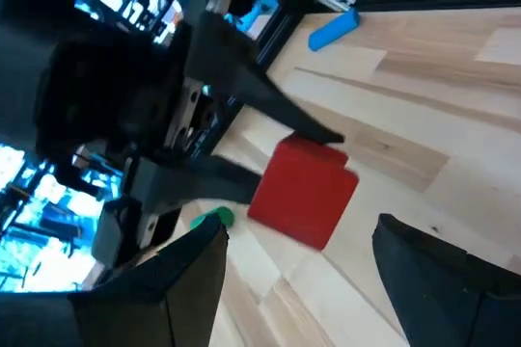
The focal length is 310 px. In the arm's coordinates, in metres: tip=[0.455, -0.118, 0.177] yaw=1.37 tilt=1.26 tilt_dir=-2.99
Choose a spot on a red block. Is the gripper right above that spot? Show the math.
Red block: at (307, 187)
Going straight down, the gripper lands at: (299, 231)
Error right in the image ≈ 0.013 m
Error up in the image ≈ 0.008 m
Image right, in the arm's axes = (cos(yaw), sin(yaw)) = (cos(1.37), sin(1.37)) = (0.199, 0.980)
Image up, in the arm's axes = (-sin(yaw), cos(yaw)) = (-0.980, 0.199)
Move = error right · image right + error up · image up = 0.013 · (0.199, 0.980) + 0.008 · (-0.980, 0.199) = (-0.005, 0.014) m
Goal = tip + move = (0.455, -0.118) + (-0.005, 0.014) = (0.450, -0.104) m
Distance to move = √((-0.005)² + 0.014²) = 0.015 m
Lined up (within 0.02 m)? 0.015 < 0.02, so yes
